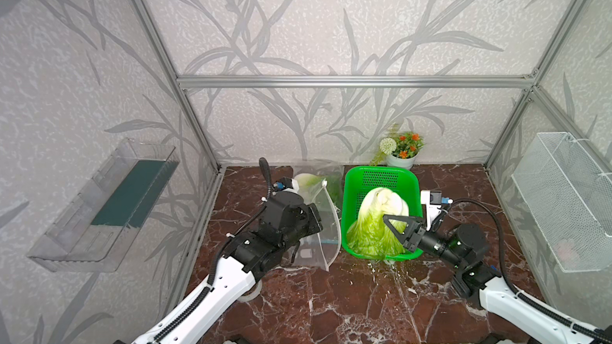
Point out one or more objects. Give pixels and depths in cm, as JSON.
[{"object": "potted flower plant", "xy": [401, 151], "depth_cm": 110.2}]
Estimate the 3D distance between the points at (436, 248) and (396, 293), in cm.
30.3
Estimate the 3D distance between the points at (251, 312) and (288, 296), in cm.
11.2
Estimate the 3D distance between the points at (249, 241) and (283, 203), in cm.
9.1
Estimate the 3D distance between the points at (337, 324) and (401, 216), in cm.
38.4
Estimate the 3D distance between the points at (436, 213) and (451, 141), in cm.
63.2
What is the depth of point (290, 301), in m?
0.870
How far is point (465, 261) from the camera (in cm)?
59.9
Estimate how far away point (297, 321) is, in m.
0.832
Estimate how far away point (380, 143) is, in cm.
110.0
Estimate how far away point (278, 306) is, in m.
0.859
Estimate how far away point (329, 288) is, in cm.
89.4
